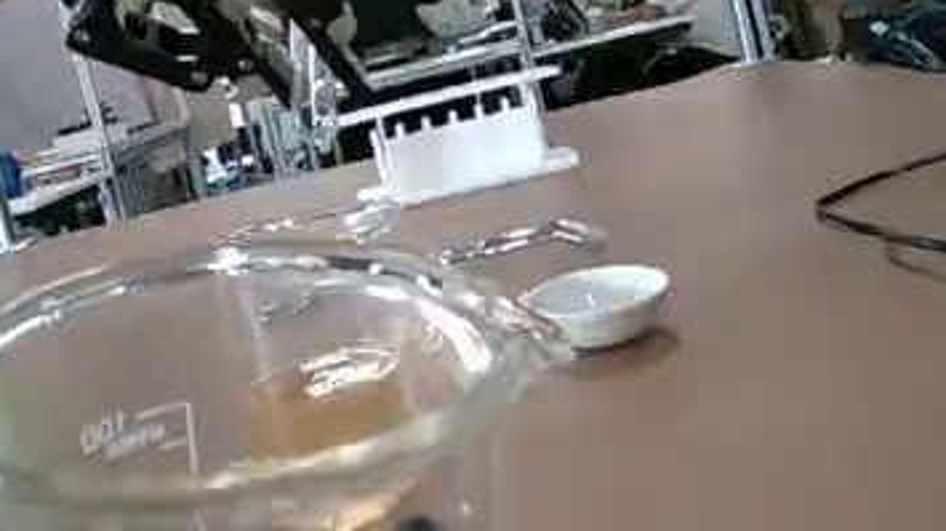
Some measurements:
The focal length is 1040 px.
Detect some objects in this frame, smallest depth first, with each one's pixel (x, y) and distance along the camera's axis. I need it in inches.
- small white bowl: [611, 305], 17.8 in
- white test tube rack: [419, 161], 40.2 in

